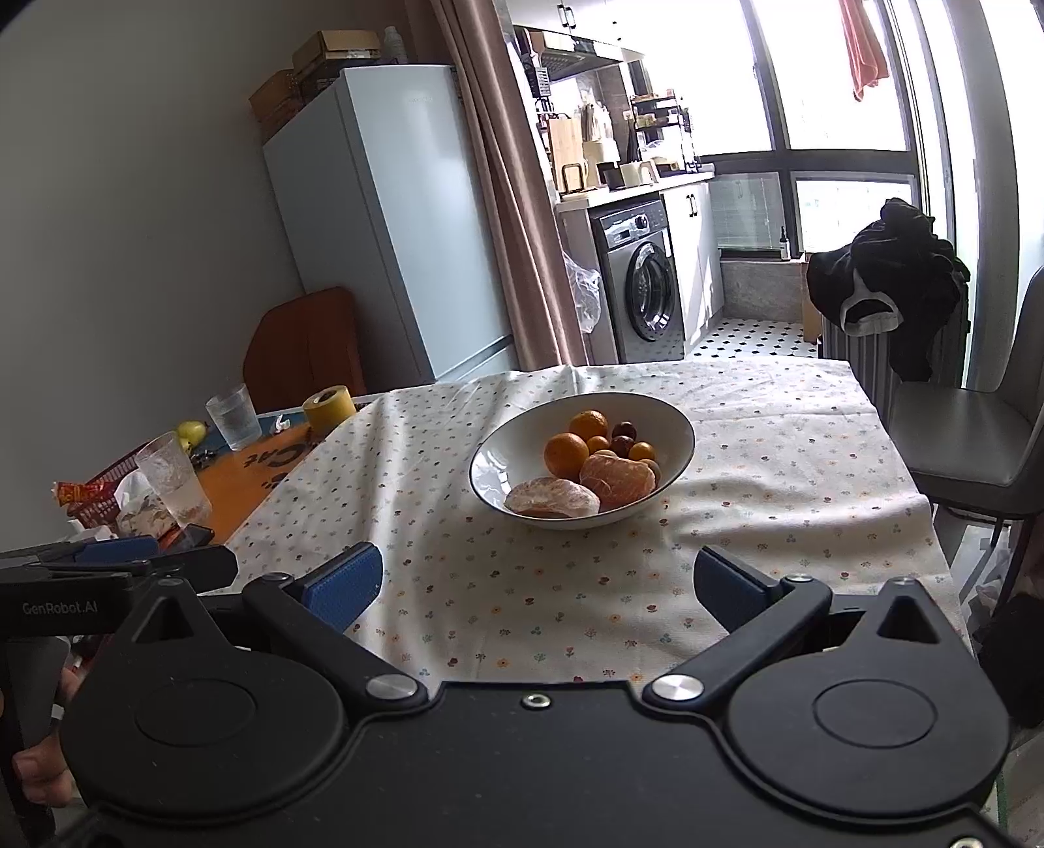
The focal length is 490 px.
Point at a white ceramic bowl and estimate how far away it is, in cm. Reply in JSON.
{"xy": [509, 457], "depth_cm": 48.6}
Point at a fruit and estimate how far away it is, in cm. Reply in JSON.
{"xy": [567, 451], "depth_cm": 43.9}
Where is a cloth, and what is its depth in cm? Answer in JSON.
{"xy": [795, 478], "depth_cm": 37.9}
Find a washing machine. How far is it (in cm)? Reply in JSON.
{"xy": [632, 239], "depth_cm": 185.4}
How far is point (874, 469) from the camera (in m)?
0.358
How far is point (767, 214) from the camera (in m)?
2.450
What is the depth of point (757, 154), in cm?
224.6
